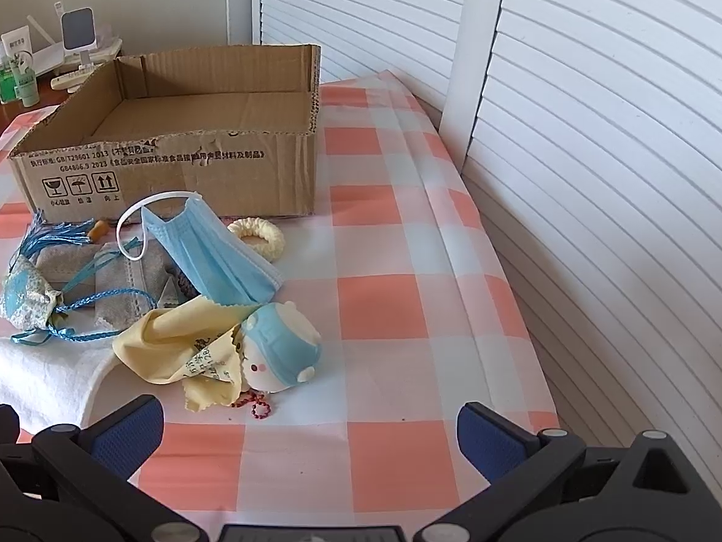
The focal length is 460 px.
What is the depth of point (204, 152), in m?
0.31
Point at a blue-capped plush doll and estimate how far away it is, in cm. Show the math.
Location: (281, 345)
Edge pixels: (278, 303), (282, 390)
Size in the image = √((282 − 278)² + (390 − 303)²) = 87 px
Real size ≈ 4.7 cm
Depth = focal length × real size / size in the image = 460 × 4.7 / 87 = 24.9 cm
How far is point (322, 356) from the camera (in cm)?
27.7
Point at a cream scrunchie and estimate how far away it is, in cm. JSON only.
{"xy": [274, 247], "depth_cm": 32.9}
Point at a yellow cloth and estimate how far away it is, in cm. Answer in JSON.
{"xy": [189, 341], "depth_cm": 24.9}
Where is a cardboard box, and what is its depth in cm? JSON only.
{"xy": [165, 139], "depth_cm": 30.3}
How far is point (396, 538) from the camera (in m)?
0.06
